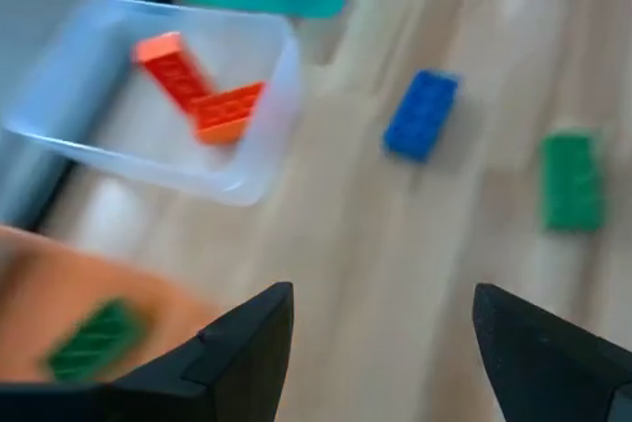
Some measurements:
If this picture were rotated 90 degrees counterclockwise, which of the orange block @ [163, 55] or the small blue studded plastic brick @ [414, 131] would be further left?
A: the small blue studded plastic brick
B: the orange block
B
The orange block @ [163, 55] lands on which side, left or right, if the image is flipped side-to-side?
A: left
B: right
B
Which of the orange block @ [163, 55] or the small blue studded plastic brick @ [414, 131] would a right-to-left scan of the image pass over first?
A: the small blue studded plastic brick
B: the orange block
A
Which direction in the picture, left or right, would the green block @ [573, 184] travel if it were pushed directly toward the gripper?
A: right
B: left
B
